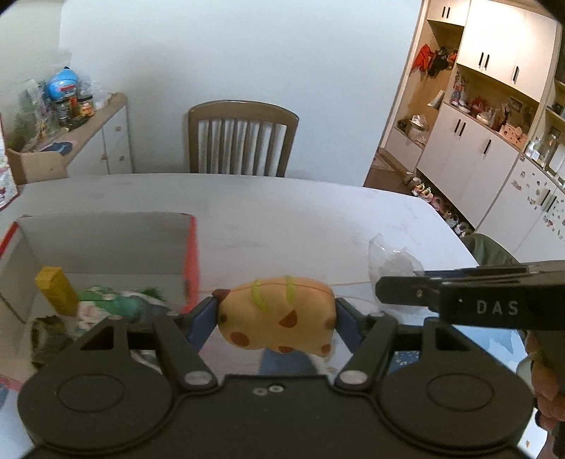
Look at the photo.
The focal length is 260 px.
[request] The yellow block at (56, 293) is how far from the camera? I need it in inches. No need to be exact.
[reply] around 9 inches
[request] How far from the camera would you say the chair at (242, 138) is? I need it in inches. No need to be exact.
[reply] around 41 inches
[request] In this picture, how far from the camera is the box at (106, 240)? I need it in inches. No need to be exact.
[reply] around 11 inches
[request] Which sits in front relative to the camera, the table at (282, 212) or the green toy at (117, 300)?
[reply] the green toy
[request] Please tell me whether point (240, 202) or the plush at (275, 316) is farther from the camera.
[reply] point (240, 202)
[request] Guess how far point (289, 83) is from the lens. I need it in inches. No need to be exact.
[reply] around 38 inches
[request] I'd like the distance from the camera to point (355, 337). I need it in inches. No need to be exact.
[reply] around 4 inches
